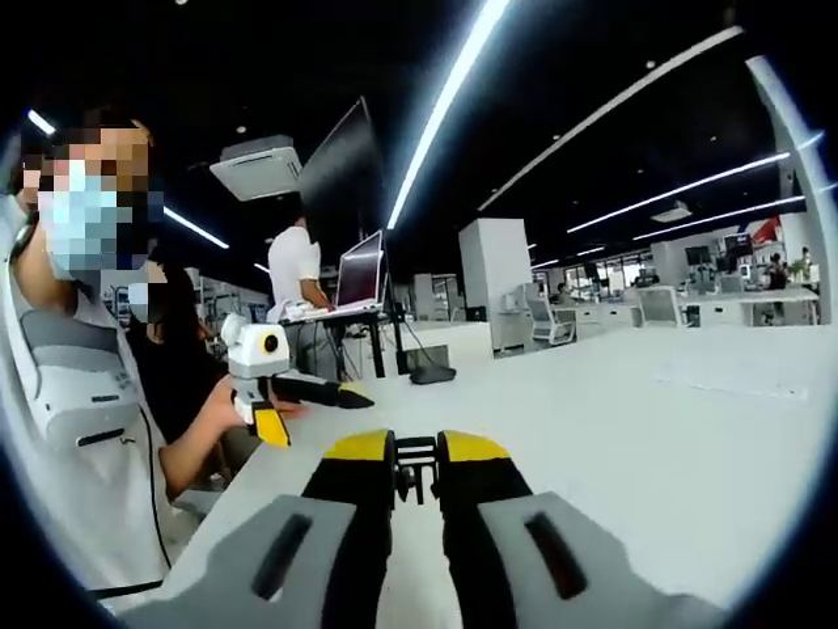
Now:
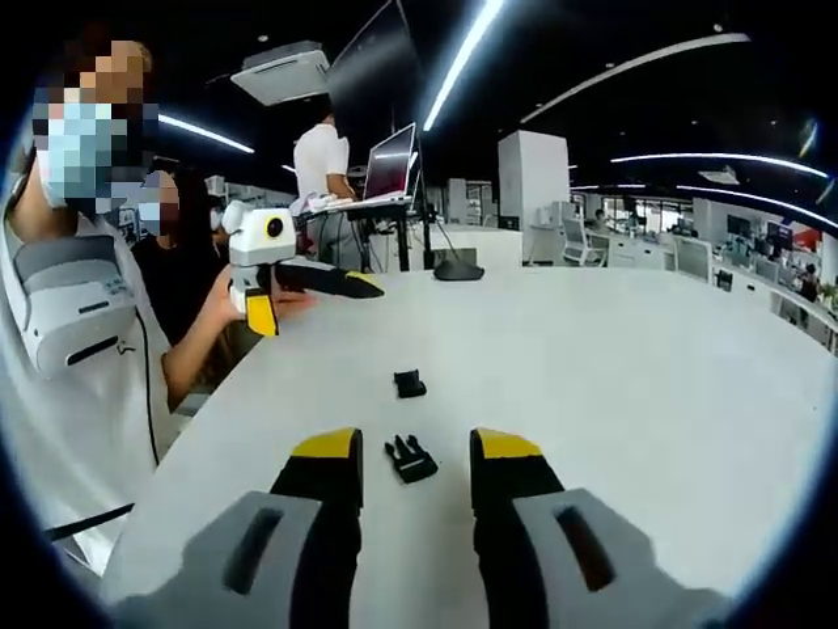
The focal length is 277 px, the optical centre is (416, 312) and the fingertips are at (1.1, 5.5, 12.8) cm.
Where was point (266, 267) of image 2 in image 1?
[264, 380]
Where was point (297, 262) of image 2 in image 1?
[292, 376]
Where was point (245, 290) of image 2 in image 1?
[251, 402]
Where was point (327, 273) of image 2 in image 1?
[321, 386]
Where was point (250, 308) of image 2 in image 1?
[259, 420]
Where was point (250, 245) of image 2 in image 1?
[251, 360]
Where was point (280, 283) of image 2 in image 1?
[277, 394]
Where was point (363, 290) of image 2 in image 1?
[354, 401]
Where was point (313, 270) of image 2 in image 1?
[308, 383]
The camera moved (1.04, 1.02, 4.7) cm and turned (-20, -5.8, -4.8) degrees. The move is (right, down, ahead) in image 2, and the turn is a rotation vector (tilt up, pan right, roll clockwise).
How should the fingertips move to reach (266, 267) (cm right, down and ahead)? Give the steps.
Same point in image 1: (264, 380)
Lens distortion: too large to triangulate
Depth ≈ 28.8 cm
Right of the camera ≈ -17.6 cm
Down from the camera ≈ -5.2 cm
Offset = (right, down, depth) - fingertips = (-17.6, -5.2, 28.8) - (1.1, 5.5, 12.8) = (-18.7, -10.7, 16.0) cm
Between the fingers? no
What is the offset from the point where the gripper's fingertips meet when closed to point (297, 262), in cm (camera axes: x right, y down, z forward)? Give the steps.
Same point in image 1: (292, 376)
Lens distortion: too large to triangulate
Depth ≈ 30.7 cm
Right of the camera ≈ -14.2 cm
Down from the camera ≈ -6.0 cm
Offset = (right, down, depth) - fingertips = (-14.2, -6.0, 30.7) - (1.1, 5.5, 12.8) = (-15.3, -11.5, 17.9) cm
Between the fingers? no
